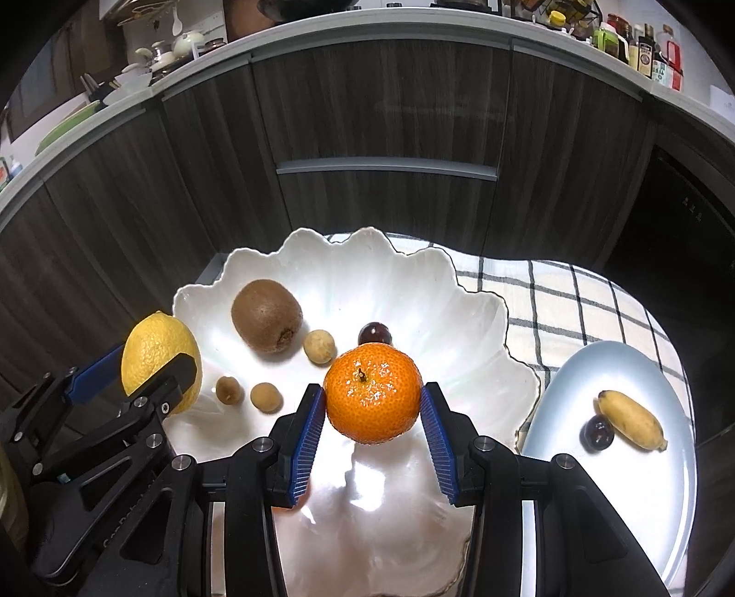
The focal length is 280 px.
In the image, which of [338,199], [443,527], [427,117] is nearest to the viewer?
[443,527]

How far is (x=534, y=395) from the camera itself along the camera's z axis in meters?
0.136

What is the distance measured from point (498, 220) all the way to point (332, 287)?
624 mm

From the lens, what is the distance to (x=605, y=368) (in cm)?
18.8

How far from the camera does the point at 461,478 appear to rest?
0.200 ft

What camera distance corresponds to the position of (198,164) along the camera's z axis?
2.385ft

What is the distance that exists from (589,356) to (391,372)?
203mm

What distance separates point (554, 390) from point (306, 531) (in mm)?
212

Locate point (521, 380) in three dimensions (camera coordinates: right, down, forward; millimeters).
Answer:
(93, 48, 149)

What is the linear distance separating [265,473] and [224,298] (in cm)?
20.6

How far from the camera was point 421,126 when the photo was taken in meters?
0.568

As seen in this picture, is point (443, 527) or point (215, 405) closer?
point (443, 527)

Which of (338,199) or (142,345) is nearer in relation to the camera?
(142,345)

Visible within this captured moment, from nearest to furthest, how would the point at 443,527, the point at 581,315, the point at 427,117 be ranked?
the point at 443,527, the point at 581,315, the point at 427,117

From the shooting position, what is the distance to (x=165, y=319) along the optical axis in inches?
5.42

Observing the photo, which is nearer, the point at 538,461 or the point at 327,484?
the point at 538,461

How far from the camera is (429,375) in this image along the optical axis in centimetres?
21.3

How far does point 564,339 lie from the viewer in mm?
228

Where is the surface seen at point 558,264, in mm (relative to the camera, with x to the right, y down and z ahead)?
(239, -46, 297)

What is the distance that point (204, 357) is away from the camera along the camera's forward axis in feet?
0.717

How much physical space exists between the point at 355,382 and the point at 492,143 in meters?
0.666

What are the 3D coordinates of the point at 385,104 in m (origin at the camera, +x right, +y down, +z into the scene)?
(0.040, -0.448, 0.541)
